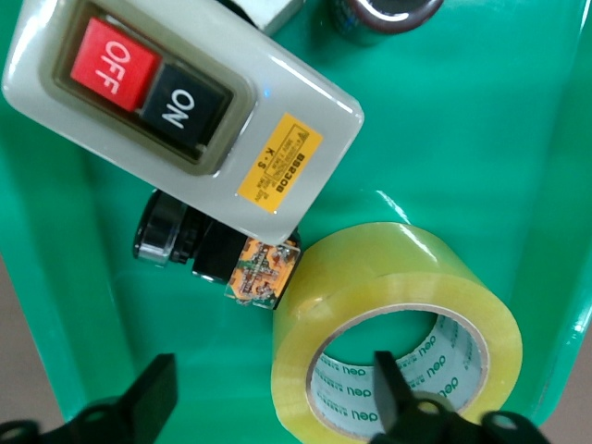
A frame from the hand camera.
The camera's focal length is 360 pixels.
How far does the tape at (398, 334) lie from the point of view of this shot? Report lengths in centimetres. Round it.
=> about 21 centimetres
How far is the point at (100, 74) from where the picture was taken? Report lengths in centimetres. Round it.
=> about 10 centimetres
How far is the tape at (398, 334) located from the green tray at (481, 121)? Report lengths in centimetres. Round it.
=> about 12 centimetres
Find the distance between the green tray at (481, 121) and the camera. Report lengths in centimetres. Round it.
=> about 16 centimetres
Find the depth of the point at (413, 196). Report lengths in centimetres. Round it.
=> about 17 centimetres
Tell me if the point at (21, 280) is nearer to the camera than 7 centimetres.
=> no
